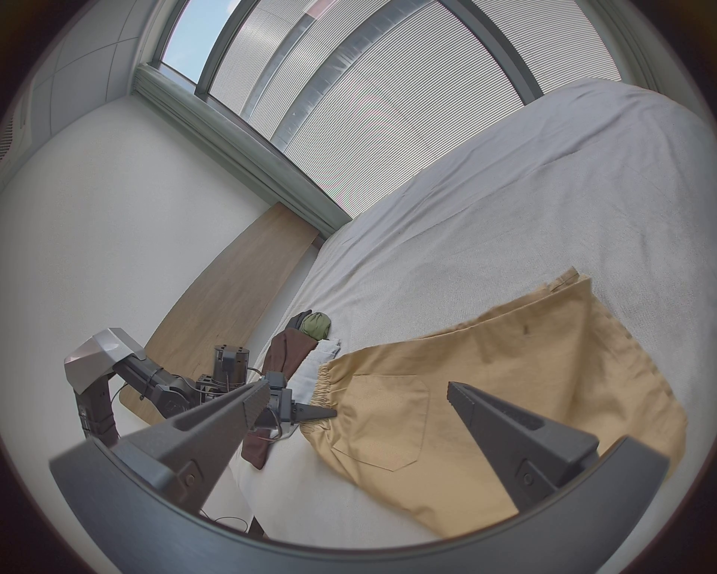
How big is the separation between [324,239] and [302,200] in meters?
0.344

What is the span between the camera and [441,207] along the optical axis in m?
0.497

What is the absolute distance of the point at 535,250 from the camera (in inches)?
8.54

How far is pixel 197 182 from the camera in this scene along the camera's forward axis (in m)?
0.965

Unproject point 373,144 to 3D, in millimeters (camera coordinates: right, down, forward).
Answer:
(96, -847, 996)

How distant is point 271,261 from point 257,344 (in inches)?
19.36

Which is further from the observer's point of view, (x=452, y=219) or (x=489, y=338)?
(x=452, y=219)

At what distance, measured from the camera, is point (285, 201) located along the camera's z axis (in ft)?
4.153

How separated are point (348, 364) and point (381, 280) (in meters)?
0.251

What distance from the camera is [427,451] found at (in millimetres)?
157

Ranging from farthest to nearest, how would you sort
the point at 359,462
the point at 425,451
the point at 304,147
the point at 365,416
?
the point at 304,147, the point at 365,416, the point at 359,462, the point at 425,451

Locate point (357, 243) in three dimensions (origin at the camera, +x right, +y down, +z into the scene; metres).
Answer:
(-0.001, -0.196, 0.851)

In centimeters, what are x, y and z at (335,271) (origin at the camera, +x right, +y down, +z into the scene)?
(-9.3, -6.4, 80.3)

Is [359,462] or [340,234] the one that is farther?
[340,234]

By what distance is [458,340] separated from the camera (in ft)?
0.692

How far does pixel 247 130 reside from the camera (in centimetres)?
100.2

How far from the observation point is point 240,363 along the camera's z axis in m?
0.235

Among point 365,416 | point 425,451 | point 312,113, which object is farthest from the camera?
point 312,113

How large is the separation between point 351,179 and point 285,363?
3.821 ft

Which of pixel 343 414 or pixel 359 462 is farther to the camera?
pixel 343 414

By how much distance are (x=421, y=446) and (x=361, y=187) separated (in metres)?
1.341

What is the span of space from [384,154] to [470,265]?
1048 millimetres

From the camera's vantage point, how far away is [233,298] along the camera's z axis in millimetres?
889
